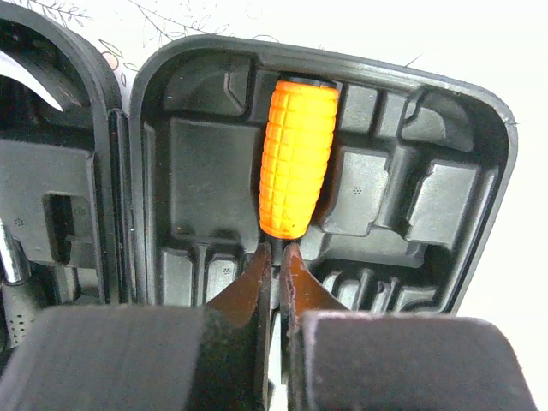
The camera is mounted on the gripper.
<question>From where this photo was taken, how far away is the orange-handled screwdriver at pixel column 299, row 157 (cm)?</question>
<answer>10.7</answer>
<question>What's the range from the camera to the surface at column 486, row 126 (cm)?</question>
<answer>11.8</answer>
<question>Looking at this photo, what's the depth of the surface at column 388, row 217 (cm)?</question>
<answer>13.0</answer>
